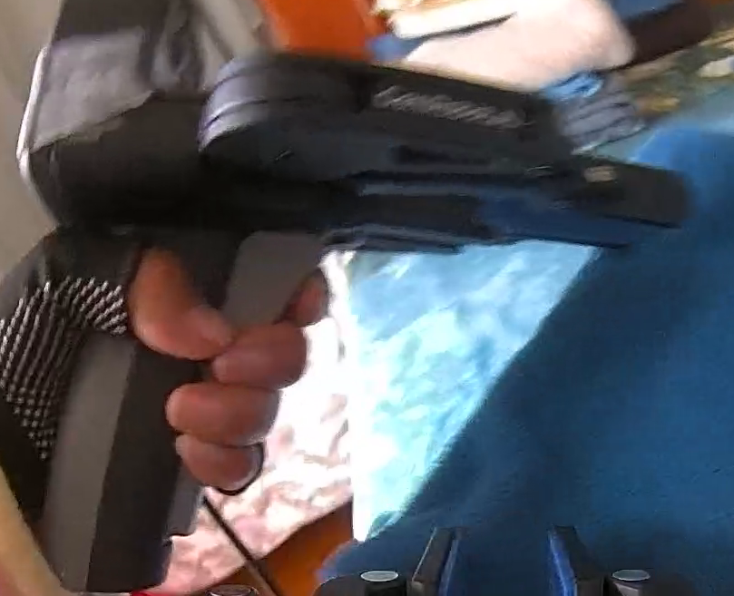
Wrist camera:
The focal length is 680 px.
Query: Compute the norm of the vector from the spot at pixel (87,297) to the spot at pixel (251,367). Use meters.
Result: 0.050 m
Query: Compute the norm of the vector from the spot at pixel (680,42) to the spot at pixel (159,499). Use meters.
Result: 0.929 m
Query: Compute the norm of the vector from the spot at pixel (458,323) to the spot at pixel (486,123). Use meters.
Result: 0.332 m
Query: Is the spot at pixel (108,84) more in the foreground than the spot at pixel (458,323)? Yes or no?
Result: yes
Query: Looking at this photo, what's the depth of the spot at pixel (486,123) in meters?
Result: 0.154 m
